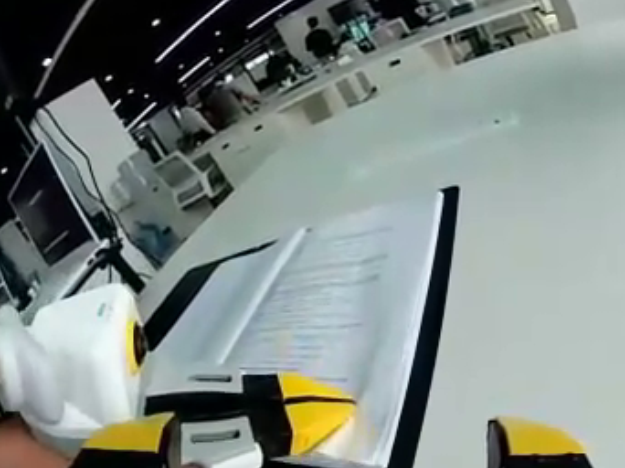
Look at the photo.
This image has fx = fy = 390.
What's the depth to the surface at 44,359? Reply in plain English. In camera coordinates, the surface at 44,359 has a depth of 12.2 centimetres.
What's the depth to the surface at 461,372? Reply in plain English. In camera coordinates, the surface at 461,372 has a depth of 20.8 centimetres.
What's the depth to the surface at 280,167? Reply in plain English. In camera coordinates, the surface at 280,167 has a depth of 96.3 centimetres.
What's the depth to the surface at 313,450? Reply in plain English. In camera coordinates, the surface at 313,450 has a depth of 20.2 centimetres.
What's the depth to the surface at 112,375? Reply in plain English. In camera coordinates, the surface at 112,375 has a depth of 14.0 centimetres.
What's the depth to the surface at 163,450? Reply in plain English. In camera coordinates, the surface at 163,450 has a depth of 7.1 centimetres.
